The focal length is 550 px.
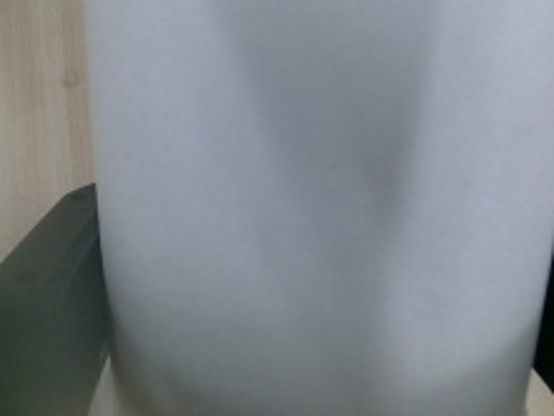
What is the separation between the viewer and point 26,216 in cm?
17.0

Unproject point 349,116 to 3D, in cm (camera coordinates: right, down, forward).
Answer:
(0.7, -0.8, 5.0)

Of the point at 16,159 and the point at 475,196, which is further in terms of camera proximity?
the point at 16,159

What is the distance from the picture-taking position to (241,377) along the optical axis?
63 mm

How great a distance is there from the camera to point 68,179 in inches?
6.79

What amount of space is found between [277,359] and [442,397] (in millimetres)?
21

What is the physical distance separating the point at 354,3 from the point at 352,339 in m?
0.035

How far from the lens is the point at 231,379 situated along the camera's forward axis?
6.4 centimetres

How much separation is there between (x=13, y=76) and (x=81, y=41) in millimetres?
25

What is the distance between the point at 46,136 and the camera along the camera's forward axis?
0.174m

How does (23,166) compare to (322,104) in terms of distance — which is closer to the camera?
(322,104)

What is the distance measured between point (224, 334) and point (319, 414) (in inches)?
0.60

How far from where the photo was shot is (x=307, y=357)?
61 mm

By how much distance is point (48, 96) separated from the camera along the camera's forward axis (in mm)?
175

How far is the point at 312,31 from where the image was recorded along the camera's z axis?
0.047 metres

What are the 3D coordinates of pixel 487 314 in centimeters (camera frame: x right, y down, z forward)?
(2.4, 1.2, 6.3)

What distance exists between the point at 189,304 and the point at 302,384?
0.052 ft

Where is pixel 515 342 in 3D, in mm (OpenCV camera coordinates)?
(29, 16, 68)

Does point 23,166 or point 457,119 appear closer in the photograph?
point 457,119

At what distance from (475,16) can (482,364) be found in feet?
0.133

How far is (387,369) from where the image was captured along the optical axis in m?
0.062
